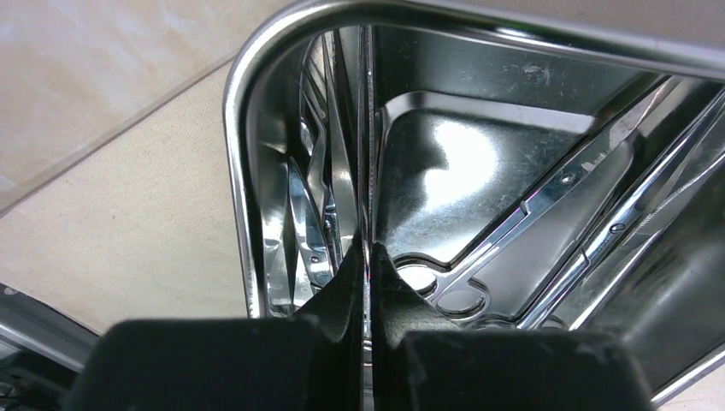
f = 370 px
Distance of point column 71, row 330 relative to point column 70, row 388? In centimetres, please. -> Best guess: 6.4 cm.
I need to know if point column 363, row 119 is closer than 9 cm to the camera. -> No
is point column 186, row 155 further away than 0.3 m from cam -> No
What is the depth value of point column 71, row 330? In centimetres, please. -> Point column 71, row 330 sits about 21.4 cm away.
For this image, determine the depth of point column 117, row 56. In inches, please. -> Close to 4.5 in.
